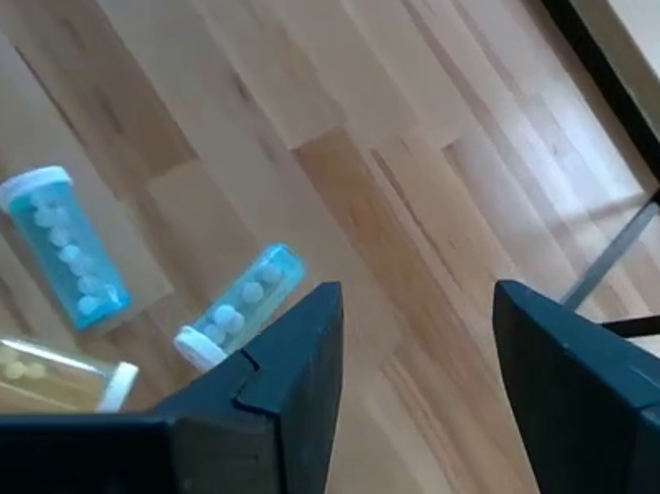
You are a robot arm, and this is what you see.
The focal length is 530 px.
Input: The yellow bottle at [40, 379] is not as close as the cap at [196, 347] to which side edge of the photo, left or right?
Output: right
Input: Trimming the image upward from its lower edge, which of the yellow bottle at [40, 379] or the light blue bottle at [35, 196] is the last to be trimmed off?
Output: the light blue bottle
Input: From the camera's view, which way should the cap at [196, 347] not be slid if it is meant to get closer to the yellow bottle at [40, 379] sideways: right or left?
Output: right
